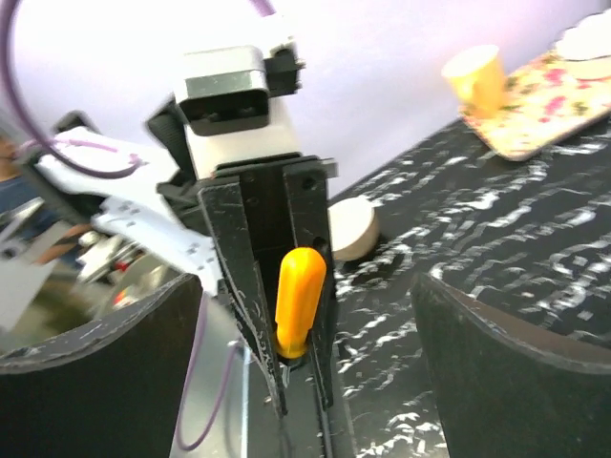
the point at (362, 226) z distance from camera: 59 centimetres
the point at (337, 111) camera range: 74 centimetres
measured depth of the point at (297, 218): 20 centimetres
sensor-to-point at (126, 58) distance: 65 centimetres
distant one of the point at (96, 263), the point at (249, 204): The point at (96, 263)
